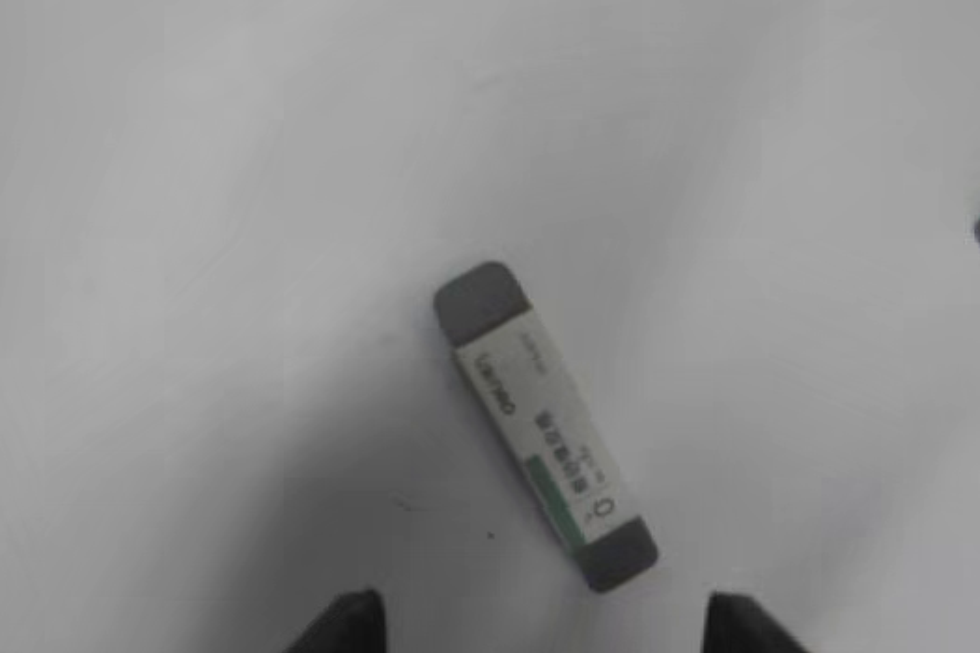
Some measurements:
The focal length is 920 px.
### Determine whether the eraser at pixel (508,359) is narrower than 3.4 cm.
yes

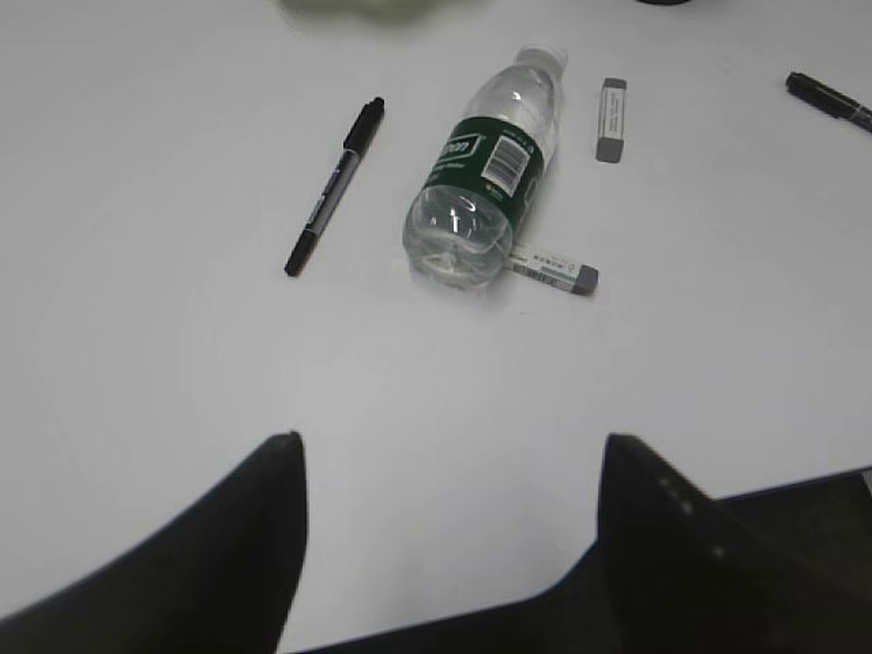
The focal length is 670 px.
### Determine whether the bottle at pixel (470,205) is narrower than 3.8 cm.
no

